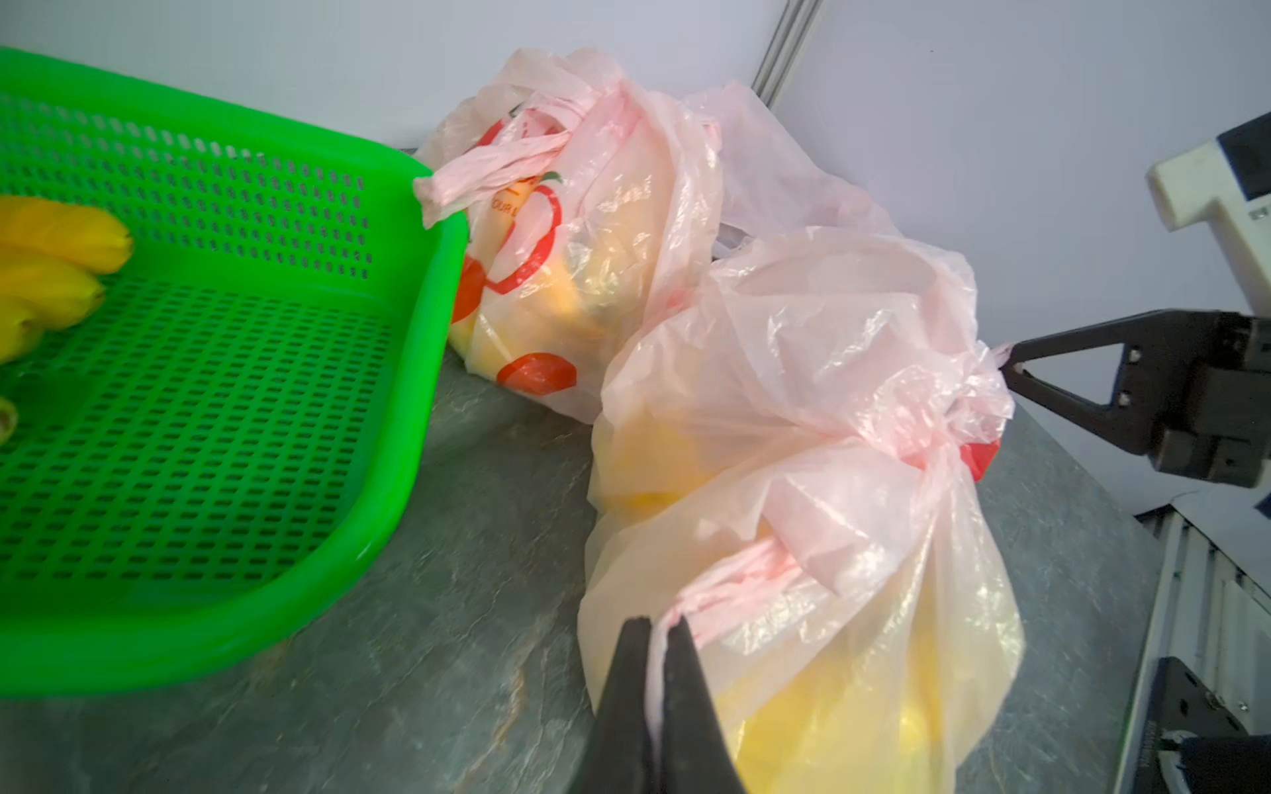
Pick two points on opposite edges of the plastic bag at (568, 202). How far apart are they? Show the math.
Actual size: about 19.0 cm
Edges: (458, 350), (651, 92)
Size in the image = sqrt((651 - 458)^2 + (350 - 92)^2) = 322 px
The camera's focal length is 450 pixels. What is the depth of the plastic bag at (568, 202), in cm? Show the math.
Depth = focal length * actual size / size in the image = 450 * 19.0 / 322 = 26.6 cm
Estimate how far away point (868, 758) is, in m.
0.161
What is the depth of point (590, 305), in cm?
27.8
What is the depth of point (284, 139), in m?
0.254
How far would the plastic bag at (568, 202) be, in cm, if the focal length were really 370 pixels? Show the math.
Depth = focal length * actual size / size in the image = 370 * 19.0 / 322 = 21.8 cm
